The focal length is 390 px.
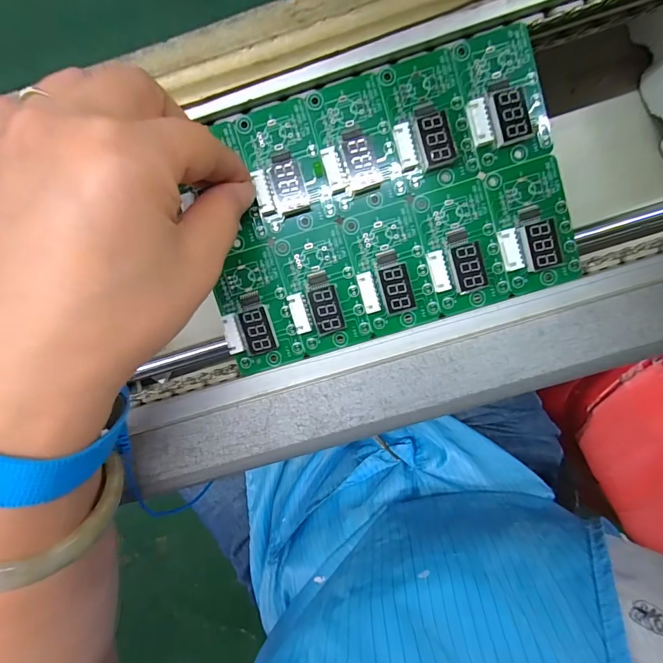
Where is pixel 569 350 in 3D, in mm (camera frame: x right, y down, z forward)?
(117, 9, 190)

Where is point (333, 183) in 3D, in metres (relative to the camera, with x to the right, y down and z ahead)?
(0.001, -0.073, 0.189)

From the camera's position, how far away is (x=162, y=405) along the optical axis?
0.209 meters

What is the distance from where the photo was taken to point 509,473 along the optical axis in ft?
1.068

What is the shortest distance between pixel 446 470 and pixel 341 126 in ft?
0.882

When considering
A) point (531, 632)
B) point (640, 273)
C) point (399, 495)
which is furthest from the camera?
point (399, 495)

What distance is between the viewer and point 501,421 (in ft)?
1.178

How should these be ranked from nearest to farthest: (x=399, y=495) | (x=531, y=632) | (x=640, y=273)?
1. (x=531, y=632)
2. (x=640, y=273)
3. (x=399, y=495)

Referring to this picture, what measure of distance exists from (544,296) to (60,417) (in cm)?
20.7

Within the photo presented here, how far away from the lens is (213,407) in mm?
200

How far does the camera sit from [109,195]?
0.107 m

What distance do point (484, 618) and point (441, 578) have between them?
0.023m

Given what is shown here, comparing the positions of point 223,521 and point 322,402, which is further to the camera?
point 223,521

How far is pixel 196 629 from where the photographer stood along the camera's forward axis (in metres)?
1.055

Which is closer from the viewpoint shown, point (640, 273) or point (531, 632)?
point (531, 632)

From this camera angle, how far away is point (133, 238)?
0.113 metres

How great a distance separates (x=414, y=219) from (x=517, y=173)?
0.055 m

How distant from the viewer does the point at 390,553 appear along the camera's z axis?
208 millimetres

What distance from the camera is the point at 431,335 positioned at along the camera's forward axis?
0.196 m

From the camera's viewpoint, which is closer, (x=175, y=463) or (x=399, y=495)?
(x=175, y=463)

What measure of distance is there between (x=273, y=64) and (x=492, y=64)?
0.105 m

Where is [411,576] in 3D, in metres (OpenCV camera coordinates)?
(0.038, 0.116, 0.182)

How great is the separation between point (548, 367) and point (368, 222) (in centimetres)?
11.5
